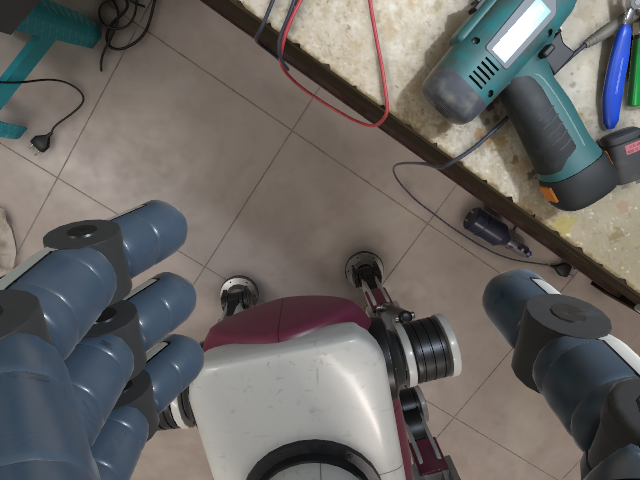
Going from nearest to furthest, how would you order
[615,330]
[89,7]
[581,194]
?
[581,194]
[89,7]
[615,330]

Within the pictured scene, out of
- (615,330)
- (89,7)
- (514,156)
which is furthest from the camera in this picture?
(615,330)

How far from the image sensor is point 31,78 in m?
0.981

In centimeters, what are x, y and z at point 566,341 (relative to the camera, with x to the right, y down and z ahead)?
(5.7, 2.3, 10.1)

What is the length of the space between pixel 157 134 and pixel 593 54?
2.897 feet

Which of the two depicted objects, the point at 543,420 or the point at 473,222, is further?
the point at 543,420

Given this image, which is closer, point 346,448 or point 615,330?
point 346,448

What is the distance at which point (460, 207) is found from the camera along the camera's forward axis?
1.079 m

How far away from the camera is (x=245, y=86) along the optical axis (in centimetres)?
99.7

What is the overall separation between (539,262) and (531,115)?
857mm

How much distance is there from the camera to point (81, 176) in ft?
3.404

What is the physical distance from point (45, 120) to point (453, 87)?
994 mm

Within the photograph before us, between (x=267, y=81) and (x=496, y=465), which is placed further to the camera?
(x=496, y=465)

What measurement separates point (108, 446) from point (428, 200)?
3.378 ft

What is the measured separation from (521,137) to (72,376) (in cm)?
40.0

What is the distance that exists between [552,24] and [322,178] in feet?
2.391

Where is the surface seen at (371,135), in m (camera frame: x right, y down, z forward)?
(0.121, -0.245, 1.031)

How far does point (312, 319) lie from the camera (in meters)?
0.599

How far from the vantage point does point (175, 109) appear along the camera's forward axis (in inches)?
39.58

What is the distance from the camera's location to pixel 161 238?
0.113 m

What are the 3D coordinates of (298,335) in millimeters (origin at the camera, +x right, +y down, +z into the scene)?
(-28, 126, 580)

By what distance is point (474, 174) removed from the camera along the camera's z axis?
42.7 cm

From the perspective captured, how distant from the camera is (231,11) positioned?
0.516 m
